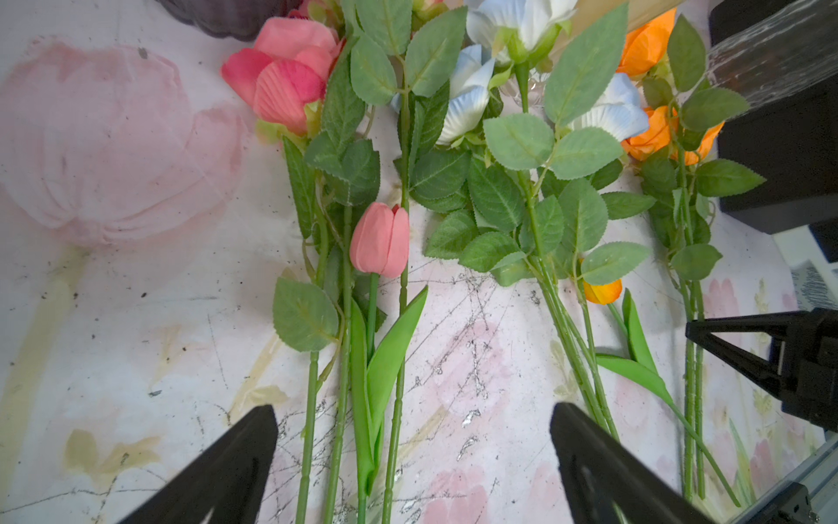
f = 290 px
The pink flowers located at (381, 241) is roughly 3.5 centimetres across.
